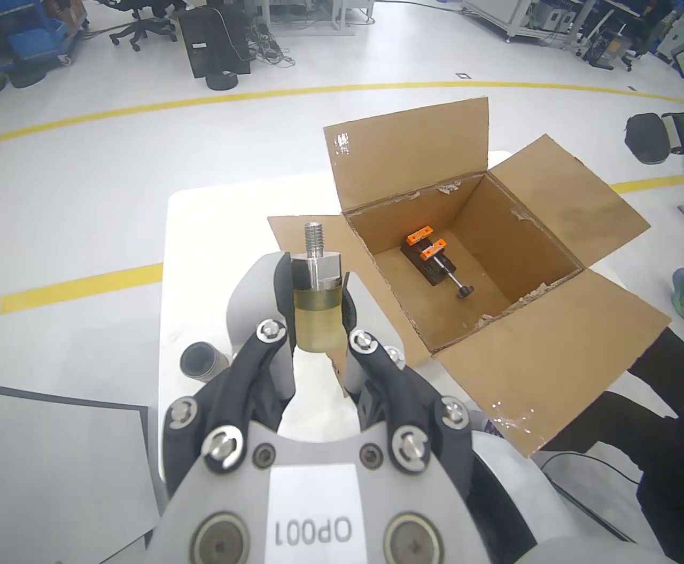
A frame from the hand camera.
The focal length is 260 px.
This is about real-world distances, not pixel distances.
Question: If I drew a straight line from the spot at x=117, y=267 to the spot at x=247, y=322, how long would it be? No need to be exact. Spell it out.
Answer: One hundred forty-two centimetres

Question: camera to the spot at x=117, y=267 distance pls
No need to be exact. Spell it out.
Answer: One hundred sixteen centimetres

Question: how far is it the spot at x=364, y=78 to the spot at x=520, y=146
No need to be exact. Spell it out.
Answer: One hundred forty-two centimetres

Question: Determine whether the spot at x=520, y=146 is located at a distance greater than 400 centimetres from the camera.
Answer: No

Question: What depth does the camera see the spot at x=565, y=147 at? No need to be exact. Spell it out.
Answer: One hundred ninety-six centimetres

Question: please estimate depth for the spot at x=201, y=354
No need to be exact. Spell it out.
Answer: Thirty-six centimetres

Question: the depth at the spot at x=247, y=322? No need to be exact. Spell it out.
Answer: Nine centimetres

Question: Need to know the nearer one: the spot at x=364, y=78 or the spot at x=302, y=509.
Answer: The spot at x=302, y=509

